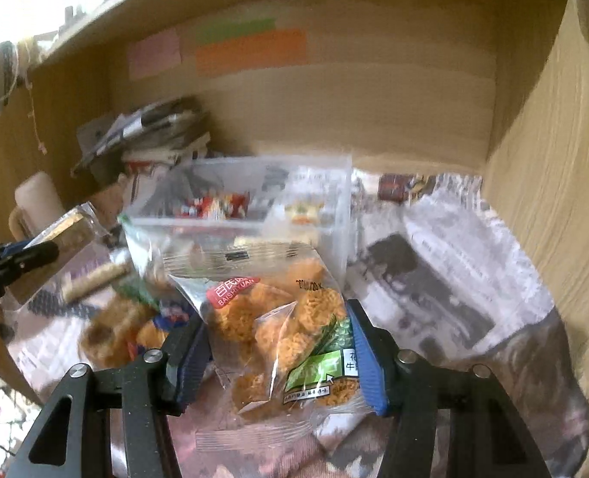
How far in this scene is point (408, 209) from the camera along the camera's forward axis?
366mm

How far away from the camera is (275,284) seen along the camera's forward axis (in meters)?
0.12

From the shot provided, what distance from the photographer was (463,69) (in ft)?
0.93

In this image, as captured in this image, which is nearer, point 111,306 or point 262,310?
point 262,310

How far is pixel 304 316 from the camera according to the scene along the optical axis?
4.33 inches

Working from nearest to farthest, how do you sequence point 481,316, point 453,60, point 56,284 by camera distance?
point 481,316 < point 56,284 < point 453,60

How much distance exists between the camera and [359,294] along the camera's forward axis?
0.24 meters

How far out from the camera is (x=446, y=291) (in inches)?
9.11

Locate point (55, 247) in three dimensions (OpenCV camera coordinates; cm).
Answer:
(-19.2, 0.6, 15.0)

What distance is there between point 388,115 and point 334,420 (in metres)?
0.41

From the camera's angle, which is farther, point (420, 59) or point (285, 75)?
point (285, 75)

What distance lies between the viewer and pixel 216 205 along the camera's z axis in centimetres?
32.9

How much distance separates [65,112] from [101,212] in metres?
0.23

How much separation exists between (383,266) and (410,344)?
0.342ft

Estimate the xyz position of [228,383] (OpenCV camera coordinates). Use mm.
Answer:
(-27, 61, 98)

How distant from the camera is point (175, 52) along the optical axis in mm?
371

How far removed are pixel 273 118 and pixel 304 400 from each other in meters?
0.43
